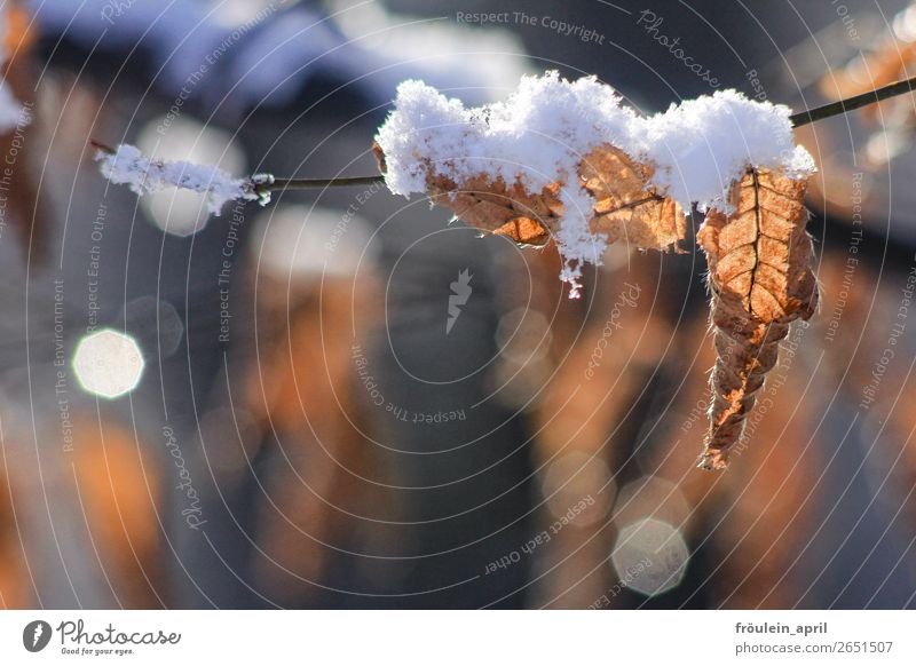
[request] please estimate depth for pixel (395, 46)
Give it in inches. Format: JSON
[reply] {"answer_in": 10.7}
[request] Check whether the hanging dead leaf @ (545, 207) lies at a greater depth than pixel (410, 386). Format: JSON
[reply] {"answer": false}
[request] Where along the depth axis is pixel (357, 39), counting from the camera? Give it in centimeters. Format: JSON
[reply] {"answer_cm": 27.2}
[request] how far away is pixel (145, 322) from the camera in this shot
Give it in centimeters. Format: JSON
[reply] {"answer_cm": 27.8}
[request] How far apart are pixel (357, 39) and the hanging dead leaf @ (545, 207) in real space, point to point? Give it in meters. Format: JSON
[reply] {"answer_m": 0.096}
